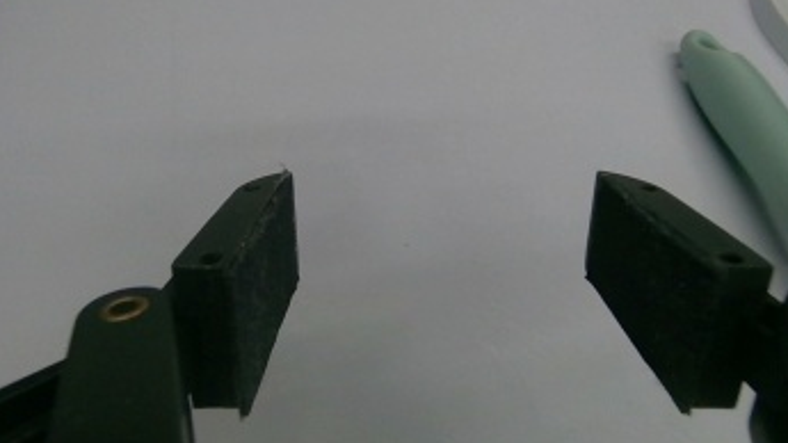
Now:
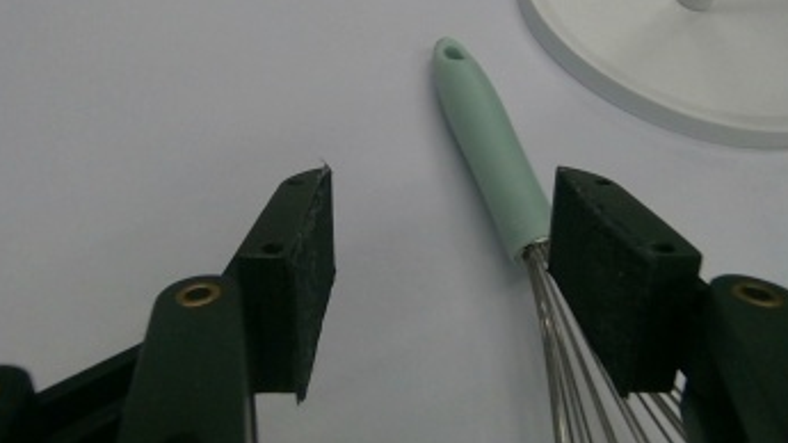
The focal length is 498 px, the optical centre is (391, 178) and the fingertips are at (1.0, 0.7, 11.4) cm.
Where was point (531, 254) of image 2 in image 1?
out of view
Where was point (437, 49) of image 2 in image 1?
[688, 40]
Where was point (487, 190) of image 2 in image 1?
[769, 180]
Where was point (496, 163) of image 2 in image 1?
[782, 152]
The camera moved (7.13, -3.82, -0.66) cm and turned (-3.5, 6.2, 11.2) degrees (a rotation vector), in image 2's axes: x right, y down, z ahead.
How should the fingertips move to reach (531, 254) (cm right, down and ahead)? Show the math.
Match in image 1: out of view, so can't triangulate
Estimated depth ~ 17.5 cm
Right of the camera = (x - centre x) * depth / focal length = (531 - 391) * 17.5 / 498 = 4.9 cm
Down from the camera = (y - centre y) * depth / focal length = (254 - 178) * 17.5 / 498 = 2.7 cm
Offset = (right, down, depth) - fingertips = (4.9, 2.7, 17.5) - (1.0, 0.7, 11.4) = (3.9, 2.0, 6.1) cm
Between the fingers? no
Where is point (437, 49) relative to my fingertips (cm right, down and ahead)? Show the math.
Match in image 1: (688, 40)
Lens distortion: small
Without the rotation = (688, 40) rotated by (3.5, -6.2, -11.2) degrees = (591, -34)
Shift in x = 591 - 437 = 154 px
Pixels from centre = 591 - 391 = 200 px
Depth = (focal length * move right - pixels from centre * move ahead) / shift = (498 * 7.13 - 200 * (-0.66)) / 154 = (3550.74 - (-132)) / 154 = 3682.74 / 154 = 23.9 cm
Right of the camera = (x - centre x) * depth / focal length = (437 - 391) * 23.9 / 498 = 2.2 cm
Down from the camera = (y - centre y) * depth / focal length = (49 - 178) * 23.9 / 498 = -6.2 cm
Offset = (right, down, depth) - fingertips = (2.2, -6.2, 23.9) - (1.0, 0.7, 11.4) = (1.2, -6.9, 12.5) cm
Between the fingers? no
